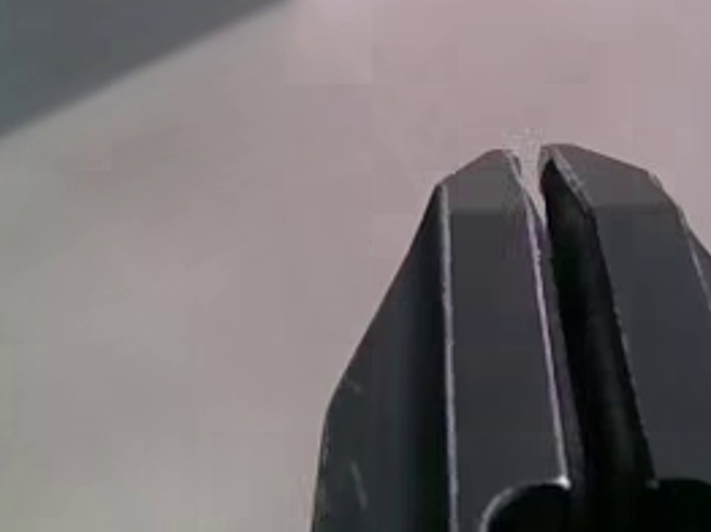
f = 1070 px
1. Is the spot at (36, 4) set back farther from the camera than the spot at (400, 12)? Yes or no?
No
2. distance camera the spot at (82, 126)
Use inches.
7.4 inches
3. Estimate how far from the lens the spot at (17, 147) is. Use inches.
7.4 inches
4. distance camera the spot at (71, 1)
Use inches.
6.5 inches
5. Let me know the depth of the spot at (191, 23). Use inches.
7.3 inches
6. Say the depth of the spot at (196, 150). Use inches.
7.3 inches
